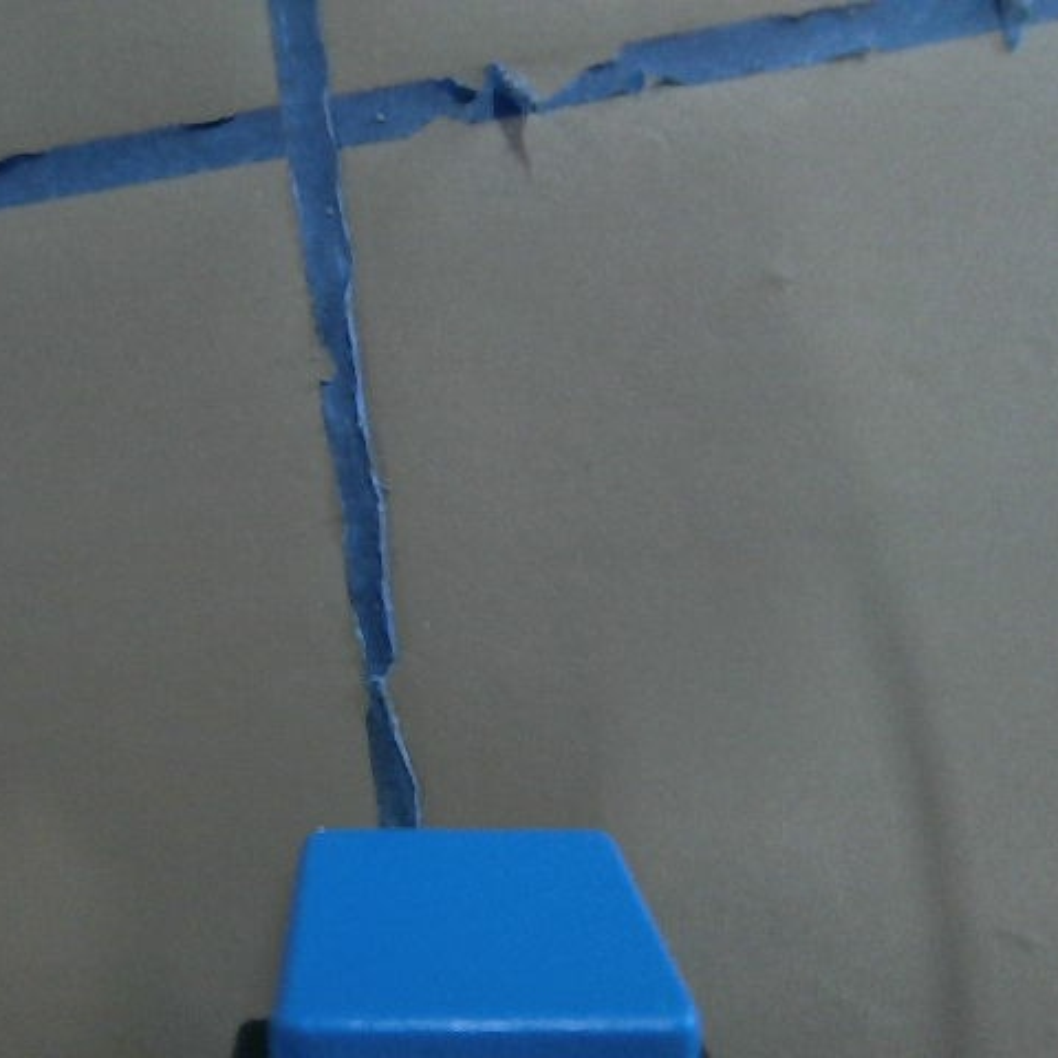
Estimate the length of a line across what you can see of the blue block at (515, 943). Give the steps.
Actual size: about 4.4 cm
Opposite edges: (289, 943), (662, 943)
Apparent size = 662 - 289 = 373 px
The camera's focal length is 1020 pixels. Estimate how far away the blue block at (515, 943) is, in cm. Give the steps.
Distance from the camera = focal length * actual size / apparent size = 1020 * 4.4 / 373 = 12.0 cm
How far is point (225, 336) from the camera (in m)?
0.19
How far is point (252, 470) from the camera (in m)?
0.20
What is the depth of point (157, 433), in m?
0.20
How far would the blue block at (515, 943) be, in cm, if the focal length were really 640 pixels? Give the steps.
Distance from the camera = focal length * actual size / apparent size = 640 * 4.4 / 373 = 7.5 cm
